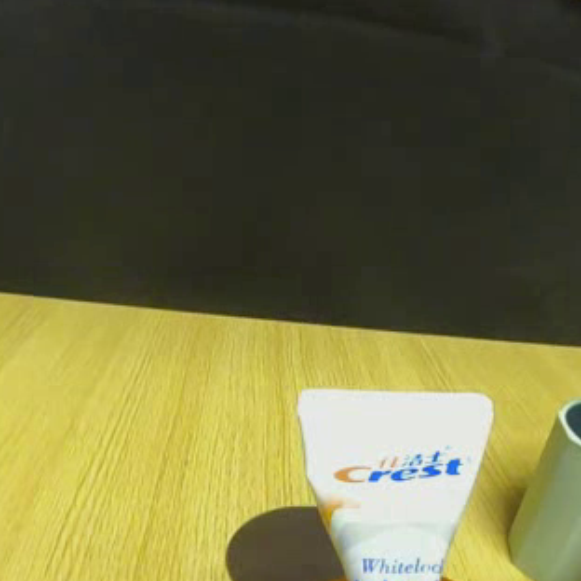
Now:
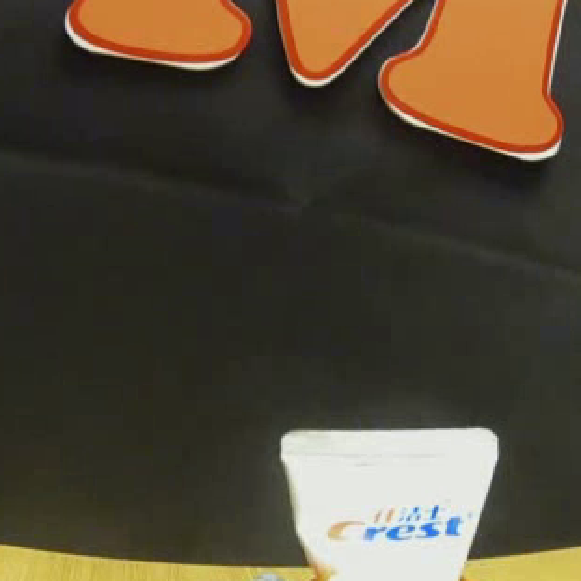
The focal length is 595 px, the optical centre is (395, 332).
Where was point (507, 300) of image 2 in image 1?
out of view
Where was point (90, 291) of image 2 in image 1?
[337, 113]
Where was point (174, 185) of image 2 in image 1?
[405, 37]
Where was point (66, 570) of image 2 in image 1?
[289, 327]
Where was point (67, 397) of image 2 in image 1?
[312, 191]
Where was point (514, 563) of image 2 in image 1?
out of view
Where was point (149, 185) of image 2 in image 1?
[386, 37]
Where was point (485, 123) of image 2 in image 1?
out of view
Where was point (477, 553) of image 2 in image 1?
out of view
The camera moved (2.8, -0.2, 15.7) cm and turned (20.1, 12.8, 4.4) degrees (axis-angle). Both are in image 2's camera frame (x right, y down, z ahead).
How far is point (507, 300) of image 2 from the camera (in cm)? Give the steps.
Same point in image 1: out of view, so can't triangulate
Depth ≈ 49.4 cm
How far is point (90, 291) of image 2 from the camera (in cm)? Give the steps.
Same point in image 1: (337, 113)
Lens distortion: too large to triangulate
Depth ≈ 36.4 cm
